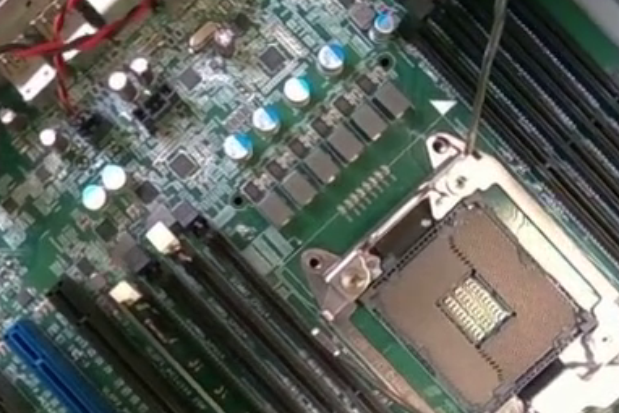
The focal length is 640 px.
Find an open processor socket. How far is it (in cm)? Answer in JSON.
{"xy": [477, 305], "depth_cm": 21.1}
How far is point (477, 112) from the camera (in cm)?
18.2
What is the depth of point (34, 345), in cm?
20.8
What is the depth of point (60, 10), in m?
0.198
